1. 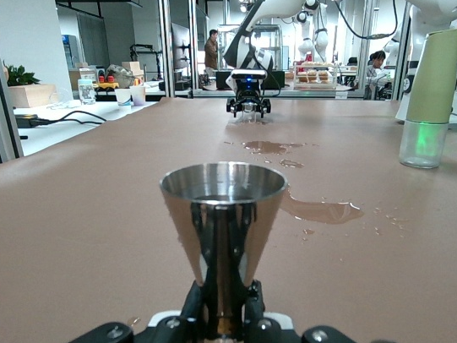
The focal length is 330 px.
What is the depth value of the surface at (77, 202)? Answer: 46.7 cm
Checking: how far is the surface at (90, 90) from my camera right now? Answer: 169.9 cm
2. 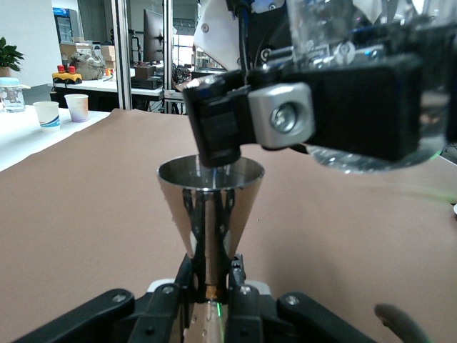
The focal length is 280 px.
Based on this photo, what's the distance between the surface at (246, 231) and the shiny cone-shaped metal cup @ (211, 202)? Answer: 36.9 cm
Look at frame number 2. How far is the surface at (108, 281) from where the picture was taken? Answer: 34.3 cm
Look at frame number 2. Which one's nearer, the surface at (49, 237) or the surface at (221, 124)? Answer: The surface at (221, 124)
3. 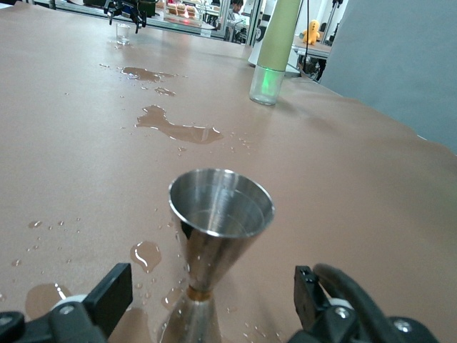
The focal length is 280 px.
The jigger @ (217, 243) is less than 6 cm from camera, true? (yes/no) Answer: No
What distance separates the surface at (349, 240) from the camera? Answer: 30.6 cm
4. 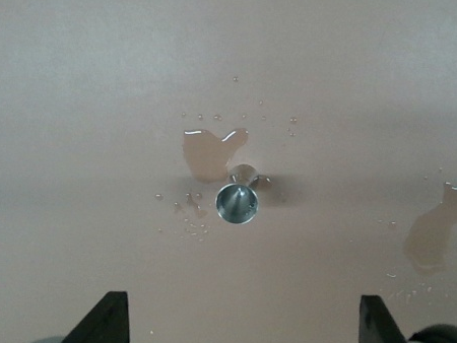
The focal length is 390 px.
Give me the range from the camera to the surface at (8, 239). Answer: 61.2 cm
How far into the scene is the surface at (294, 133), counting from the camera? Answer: 53.7 cm
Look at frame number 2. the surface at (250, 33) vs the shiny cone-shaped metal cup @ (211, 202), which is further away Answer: The surface at (250, 33)
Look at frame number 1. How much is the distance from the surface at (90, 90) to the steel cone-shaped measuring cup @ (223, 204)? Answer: 178.9 cm
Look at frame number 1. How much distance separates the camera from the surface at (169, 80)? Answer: 170.4 cm
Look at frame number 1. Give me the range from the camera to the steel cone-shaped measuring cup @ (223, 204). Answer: 10.0 cm
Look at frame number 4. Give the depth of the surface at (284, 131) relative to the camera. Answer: 53.7 cm
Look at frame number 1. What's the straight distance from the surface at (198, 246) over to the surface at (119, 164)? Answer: 56.9 cm
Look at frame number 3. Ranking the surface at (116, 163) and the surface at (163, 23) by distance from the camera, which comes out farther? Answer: The surface at (163, 23)
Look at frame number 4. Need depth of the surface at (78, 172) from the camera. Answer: 57.9 cm
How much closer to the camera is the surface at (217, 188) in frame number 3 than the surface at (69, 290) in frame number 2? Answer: 18.1 cm
